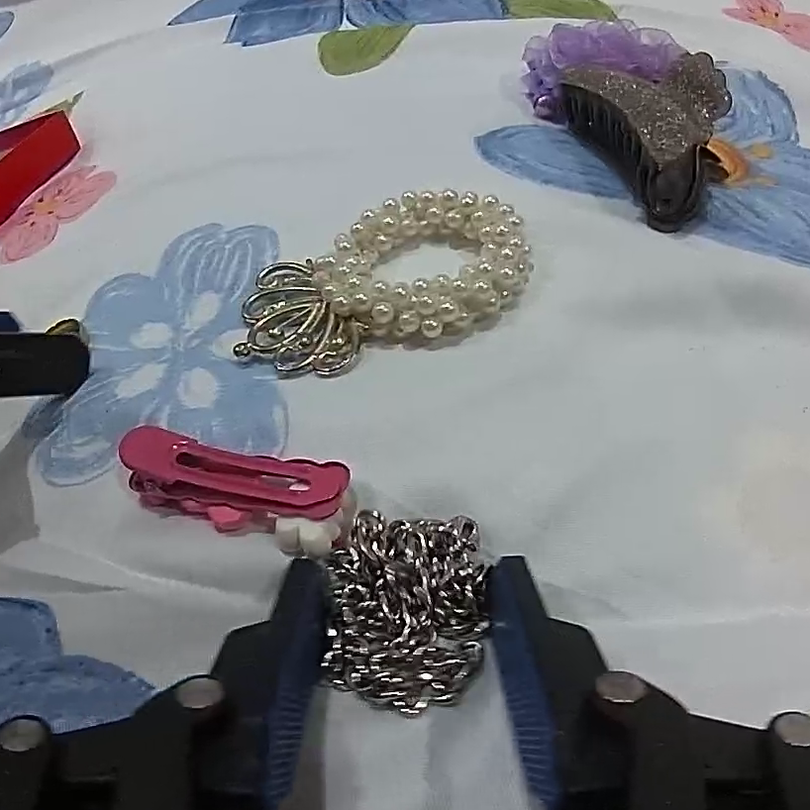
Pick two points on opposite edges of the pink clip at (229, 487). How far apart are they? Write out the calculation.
Actual size ≈ 1.8 cm
Opposite edges: (221, 531), (236, 453)
Apparent size = √((236 − 221)² + (531 − 453)²) = 79 px
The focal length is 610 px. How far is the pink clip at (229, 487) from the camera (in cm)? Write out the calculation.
Depth = focal length × actual size / apparent size = 610 × 1.8 / 79 = 13.9 cm
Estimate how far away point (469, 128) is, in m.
0.23
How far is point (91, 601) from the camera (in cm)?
12.1
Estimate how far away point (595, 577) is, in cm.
11.3
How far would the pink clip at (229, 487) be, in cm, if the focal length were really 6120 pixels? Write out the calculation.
Depth = focal length × actual size / apparent size = 6120 × 1.8 / 79 = 139.4 cm
